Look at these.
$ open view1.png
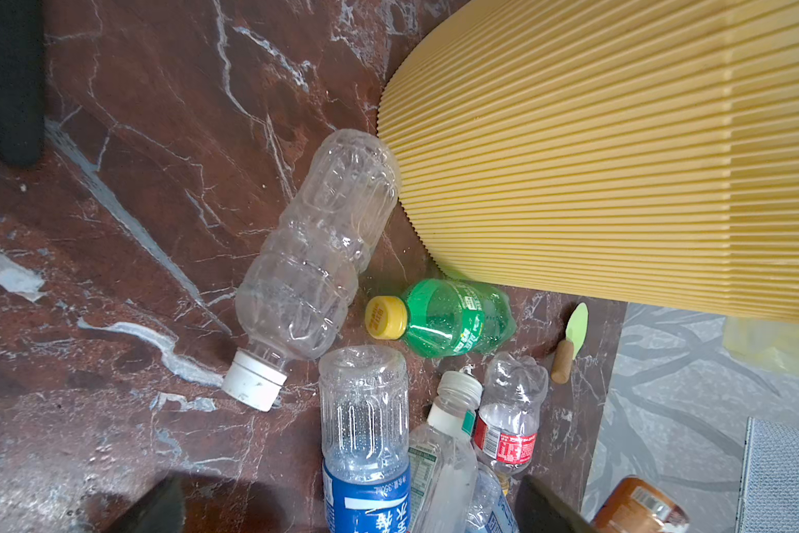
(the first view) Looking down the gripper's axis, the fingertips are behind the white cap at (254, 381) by 9cm.
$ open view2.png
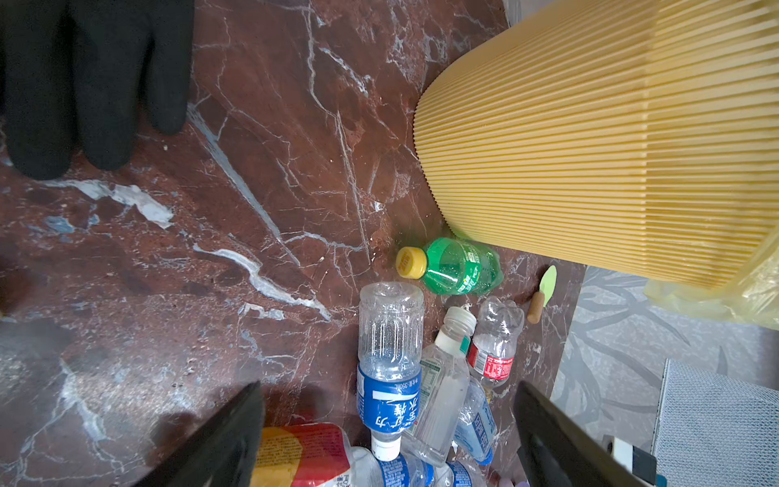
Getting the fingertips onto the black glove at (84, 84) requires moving 15cm to the left, 9cm up and 10cm forward.
